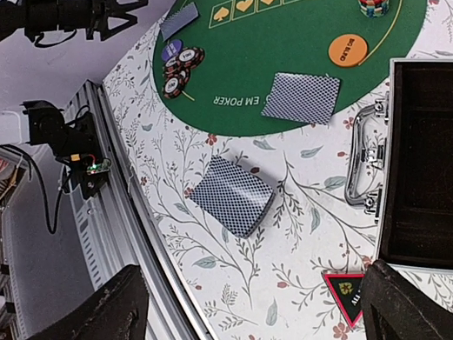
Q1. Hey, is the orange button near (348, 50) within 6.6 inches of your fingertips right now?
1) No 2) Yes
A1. 1

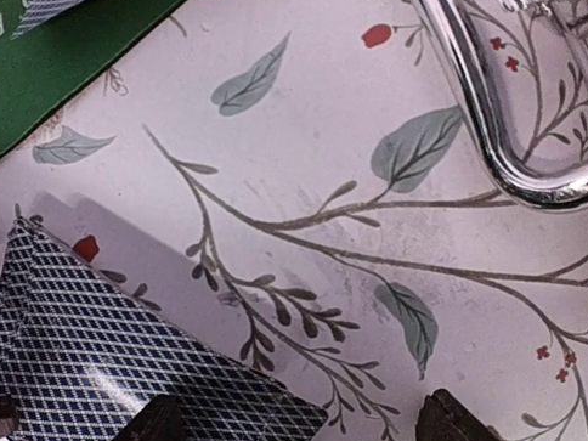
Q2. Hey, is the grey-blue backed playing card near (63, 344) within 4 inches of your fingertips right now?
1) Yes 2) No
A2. 1

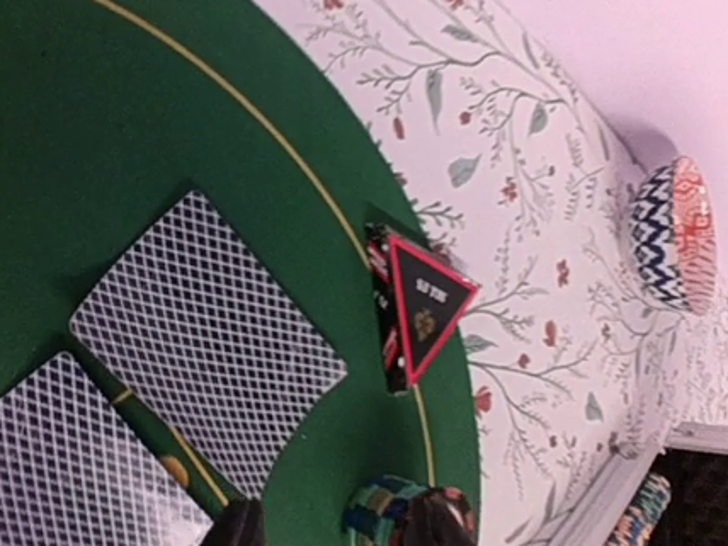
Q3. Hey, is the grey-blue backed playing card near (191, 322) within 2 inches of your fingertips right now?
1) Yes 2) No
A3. 2

